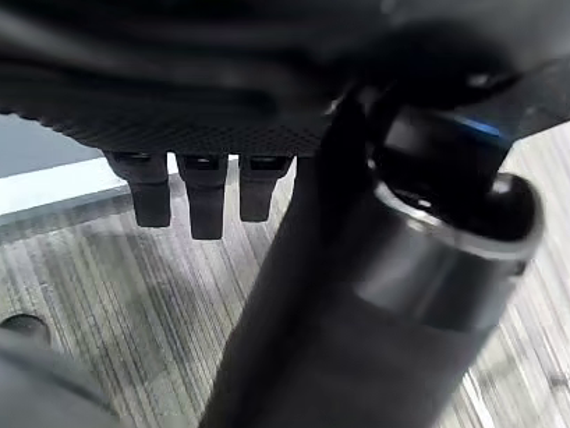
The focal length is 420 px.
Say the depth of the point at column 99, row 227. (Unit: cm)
57.2 centimetres.

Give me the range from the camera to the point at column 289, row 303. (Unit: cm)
6.4 centimetres.

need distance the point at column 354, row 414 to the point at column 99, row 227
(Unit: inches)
22.6 inches.

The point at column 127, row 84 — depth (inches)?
2.2 inches.

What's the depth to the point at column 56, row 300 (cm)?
52.4 centimetres.

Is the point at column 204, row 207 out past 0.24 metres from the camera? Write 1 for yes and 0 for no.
0

